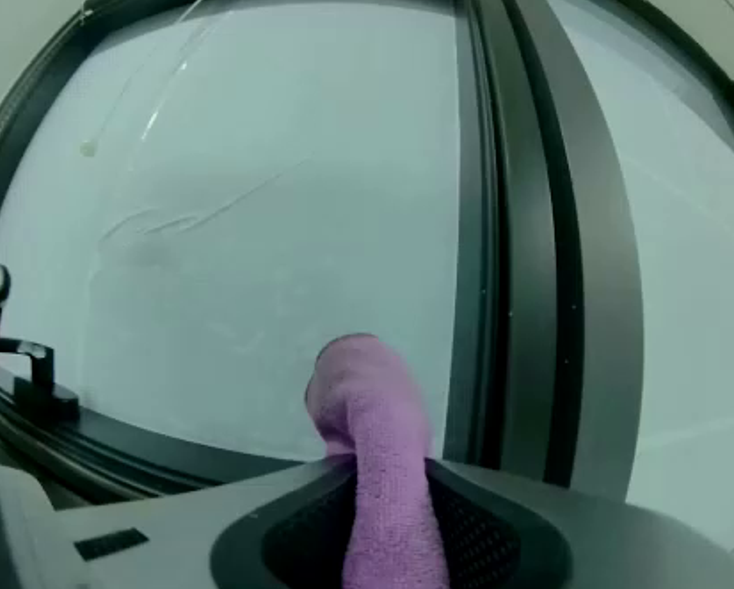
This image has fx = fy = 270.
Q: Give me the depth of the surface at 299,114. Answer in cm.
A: about 25.1 centimetres
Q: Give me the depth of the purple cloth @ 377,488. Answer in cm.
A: about 7.6 centimetres
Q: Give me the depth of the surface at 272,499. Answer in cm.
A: about 6.1 centimetres
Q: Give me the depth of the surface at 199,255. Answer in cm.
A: about 22.6 centimetres
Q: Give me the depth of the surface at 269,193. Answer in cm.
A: about 23.4 centimetres
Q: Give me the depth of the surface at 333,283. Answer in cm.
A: about 21.4 centimetres
